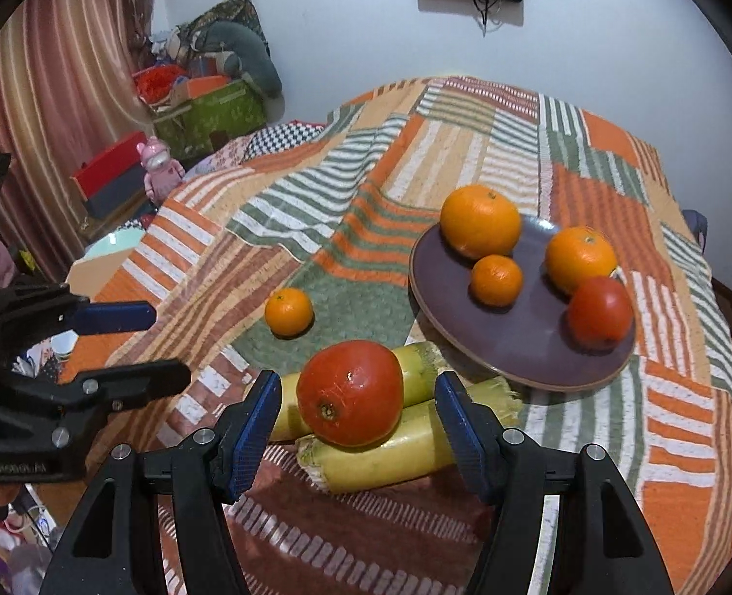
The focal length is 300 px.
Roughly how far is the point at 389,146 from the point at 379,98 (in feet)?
0.722

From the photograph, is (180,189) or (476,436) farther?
(180,189)

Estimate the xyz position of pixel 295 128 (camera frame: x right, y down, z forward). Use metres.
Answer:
(-0.195, -0.478, 0.737)

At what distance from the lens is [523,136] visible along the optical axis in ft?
1.216

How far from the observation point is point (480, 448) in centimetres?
7.2

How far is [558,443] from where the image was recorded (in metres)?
0.132

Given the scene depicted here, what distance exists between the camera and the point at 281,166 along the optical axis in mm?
382

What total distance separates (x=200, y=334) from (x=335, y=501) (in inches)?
5.93

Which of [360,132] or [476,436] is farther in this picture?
[360,132]

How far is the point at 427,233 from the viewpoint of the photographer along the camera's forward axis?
24.6 cm

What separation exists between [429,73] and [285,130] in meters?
0.720

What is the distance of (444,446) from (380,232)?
0.671 feet

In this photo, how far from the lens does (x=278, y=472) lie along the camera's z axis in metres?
0.139

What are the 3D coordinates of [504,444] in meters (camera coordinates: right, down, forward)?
(0.039, 0.041, 0.071)

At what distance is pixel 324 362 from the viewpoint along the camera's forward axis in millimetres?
115

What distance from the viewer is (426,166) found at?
0.338m

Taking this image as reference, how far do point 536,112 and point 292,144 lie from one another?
619 millimetres

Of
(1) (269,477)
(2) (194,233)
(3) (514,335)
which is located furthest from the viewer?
(2) (194,233)

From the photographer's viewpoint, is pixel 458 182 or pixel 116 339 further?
pixel 458 182

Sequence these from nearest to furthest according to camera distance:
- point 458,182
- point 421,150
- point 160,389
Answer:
point 160,389 < point 458,182 < point 421,150

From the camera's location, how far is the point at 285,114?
1.356 m

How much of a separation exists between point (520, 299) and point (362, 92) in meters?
1.334

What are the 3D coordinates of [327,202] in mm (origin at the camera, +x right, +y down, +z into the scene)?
(-42, -105, 322)
